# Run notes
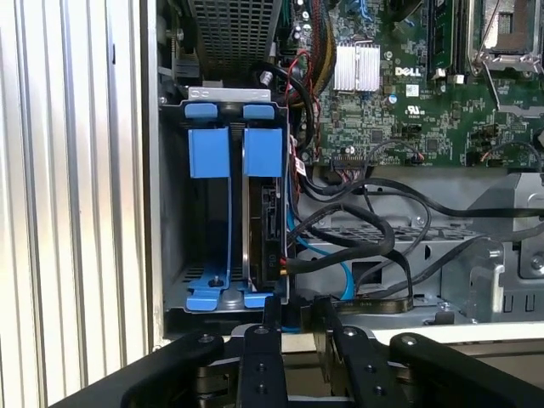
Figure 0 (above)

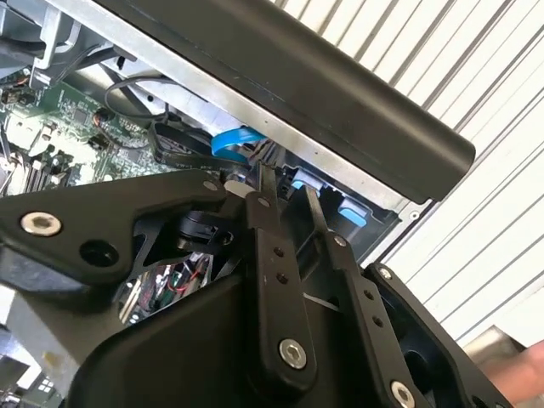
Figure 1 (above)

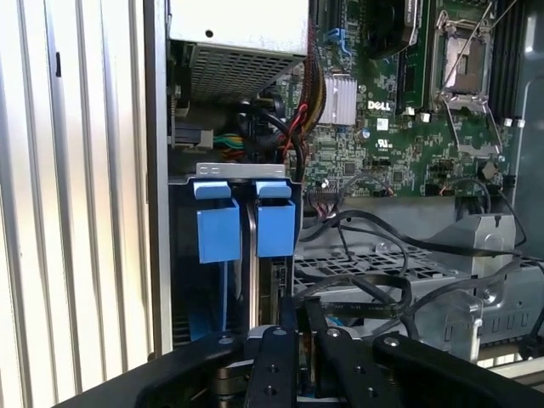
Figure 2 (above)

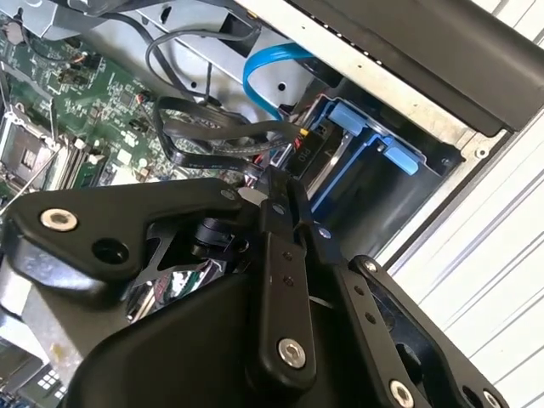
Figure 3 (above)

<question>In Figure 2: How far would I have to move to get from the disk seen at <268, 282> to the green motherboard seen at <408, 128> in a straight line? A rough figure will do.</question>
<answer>They're about 25cm apart.</answer>
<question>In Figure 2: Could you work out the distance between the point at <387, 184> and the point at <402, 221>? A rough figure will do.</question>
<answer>6cm</answer>
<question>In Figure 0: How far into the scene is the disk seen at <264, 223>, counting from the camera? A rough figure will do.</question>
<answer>The depth is 19cm.</answer>
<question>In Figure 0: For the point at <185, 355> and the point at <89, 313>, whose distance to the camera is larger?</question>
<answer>The point at <89, 313> lies farther out.</answer>
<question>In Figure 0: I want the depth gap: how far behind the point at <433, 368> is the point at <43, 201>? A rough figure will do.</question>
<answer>23cm behind.</answer>
